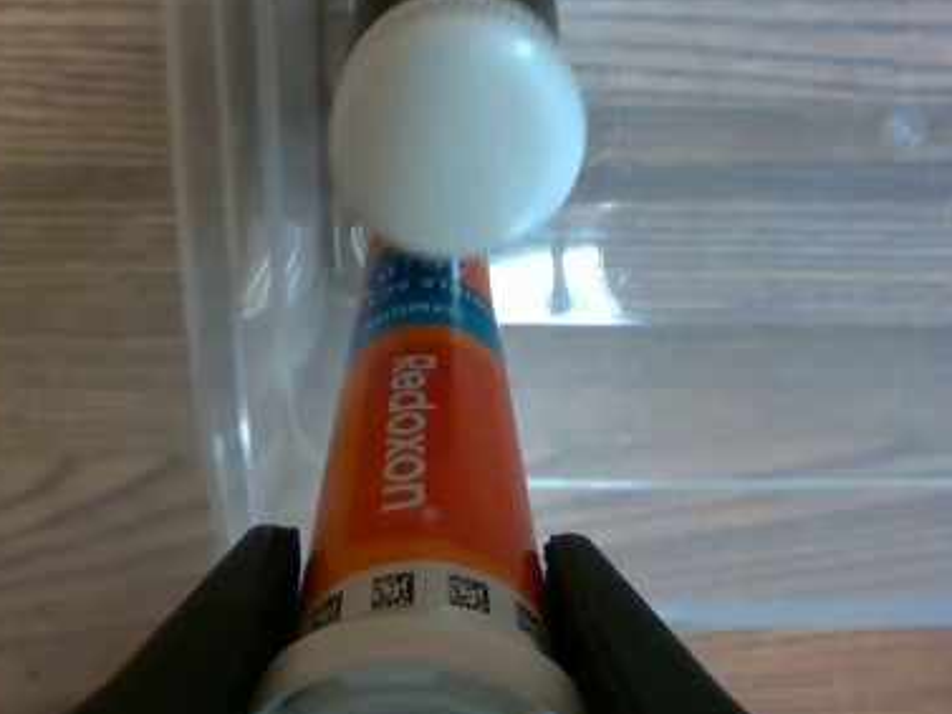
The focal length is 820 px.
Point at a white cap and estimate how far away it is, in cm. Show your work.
Pixel: (455, 109)
Edge pixels: (332, 122), (584, 122)
Span in pixels = 584 − 332 = 252 px
True span ≈ 2.8 cm
Depth = focal length × true span ÷ span in pixels = 820 × 2.8 ÷ 252 = 9.1 cm
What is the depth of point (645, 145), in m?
0.211
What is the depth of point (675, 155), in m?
0.212
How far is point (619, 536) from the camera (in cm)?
26.5
